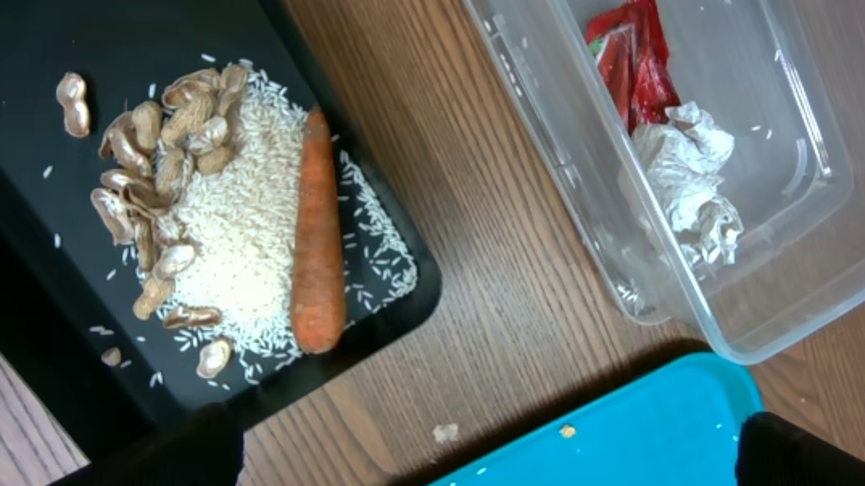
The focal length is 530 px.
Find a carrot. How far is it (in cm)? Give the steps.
Location: (316, 301)
Edge pixels: (318, 110), (318, 351)
Apparent size = 351 - 110 = 241 px
Actual size: about 12.5 cm
Distance = focal length * actual size / apparent size = 530 * 12.5 / 241 = 27.5 cm
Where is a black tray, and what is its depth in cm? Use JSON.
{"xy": [115, 18], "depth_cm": 25.4}
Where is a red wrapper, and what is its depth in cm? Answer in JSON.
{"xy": [624, 29], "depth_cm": 29.0}
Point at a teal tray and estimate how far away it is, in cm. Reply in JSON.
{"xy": [630, 478], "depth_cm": 35.3}
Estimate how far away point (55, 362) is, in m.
0.249
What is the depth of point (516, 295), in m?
0.321
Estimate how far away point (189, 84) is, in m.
0.259
